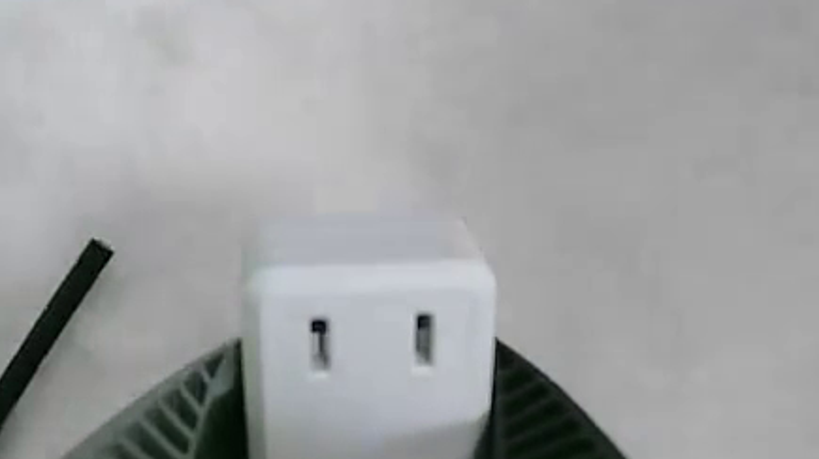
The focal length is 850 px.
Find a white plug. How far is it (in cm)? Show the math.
Position in the image: (368, 309)
Opposite edges: (247, 413), (486, 413)
Size in the image = 486 - 247 = 239 px
Real size ≈ 3.1 cm
Distance from the camera = focal length × real size / size in the image = 850 × 3.1 / 239 = 11.0 cm
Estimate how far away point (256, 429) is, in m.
0.11
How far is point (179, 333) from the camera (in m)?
0.16
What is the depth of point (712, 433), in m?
0.16
